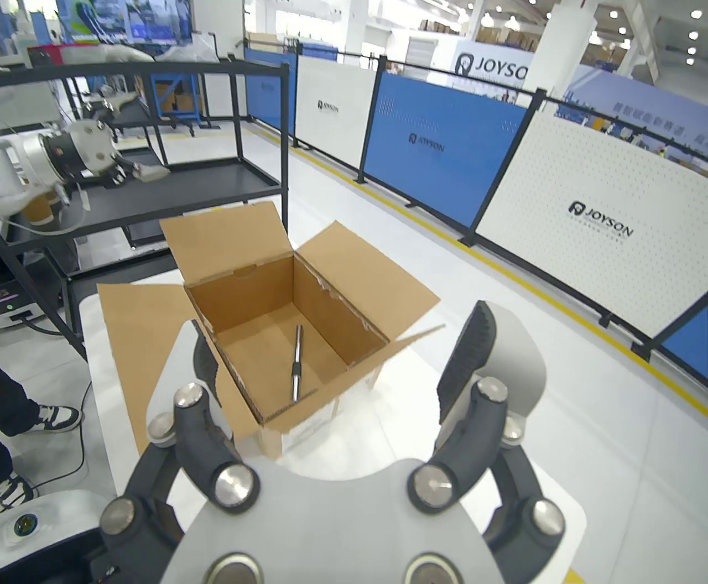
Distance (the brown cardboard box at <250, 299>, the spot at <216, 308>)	7 centimeters
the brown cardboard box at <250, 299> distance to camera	58 centimeters
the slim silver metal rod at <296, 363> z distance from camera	54 centimeters
